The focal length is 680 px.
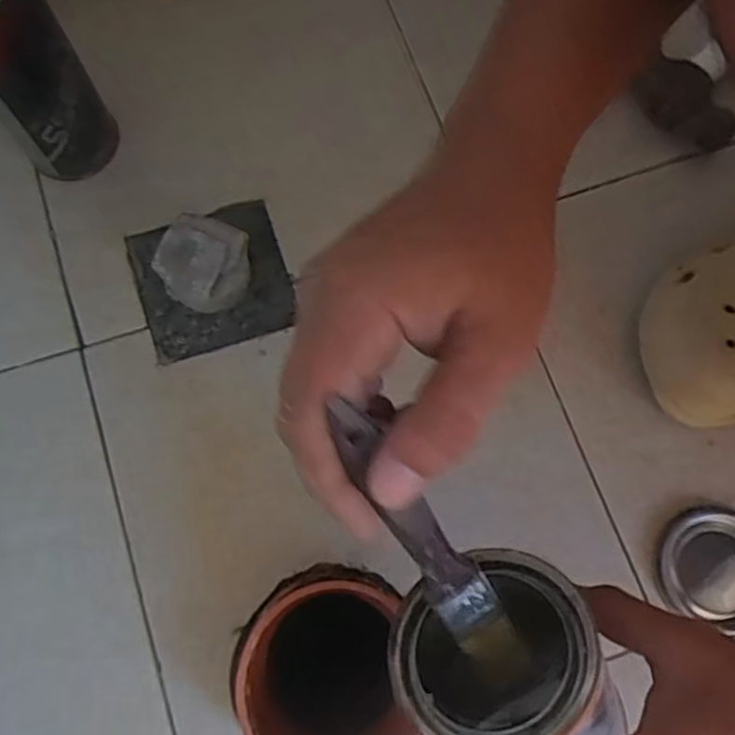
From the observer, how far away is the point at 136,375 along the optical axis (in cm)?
45.6

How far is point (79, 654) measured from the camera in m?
0.406

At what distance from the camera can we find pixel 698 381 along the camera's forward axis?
1.342ft

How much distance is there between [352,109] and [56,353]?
0.278 meters

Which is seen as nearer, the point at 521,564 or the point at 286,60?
the point at 521,564

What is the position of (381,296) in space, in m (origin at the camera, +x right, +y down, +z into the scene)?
(0.004, -0.022, 0.209)

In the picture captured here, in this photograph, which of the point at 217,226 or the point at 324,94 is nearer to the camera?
the point at 217,226

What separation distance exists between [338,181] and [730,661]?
1.261ft

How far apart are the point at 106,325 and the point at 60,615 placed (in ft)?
0.607

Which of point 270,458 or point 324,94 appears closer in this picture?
point 270,458

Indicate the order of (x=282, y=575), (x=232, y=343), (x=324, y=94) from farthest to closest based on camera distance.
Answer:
(x=324, y=94) → (x=232, y=343) → (x=282, y=575)

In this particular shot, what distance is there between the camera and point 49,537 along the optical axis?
1.375 feet

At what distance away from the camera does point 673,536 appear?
437mm

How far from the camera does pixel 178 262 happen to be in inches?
17.05

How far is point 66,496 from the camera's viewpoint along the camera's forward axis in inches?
16.76

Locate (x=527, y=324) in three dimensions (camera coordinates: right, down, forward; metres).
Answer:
(0.052, -0.014, 0.223)

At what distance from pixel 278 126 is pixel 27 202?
0.613ft

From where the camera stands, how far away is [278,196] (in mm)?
495

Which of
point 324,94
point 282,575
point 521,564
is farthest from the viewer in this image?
point 324,94

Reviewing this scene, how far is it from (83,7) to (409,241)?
0.433 meters

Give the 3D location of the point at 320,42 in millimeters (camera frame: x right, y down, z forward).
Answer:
(-37, -256, 538)

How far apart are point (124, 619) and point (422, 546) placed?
25.0cm

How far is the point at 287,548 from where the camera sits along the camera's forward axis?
425mm
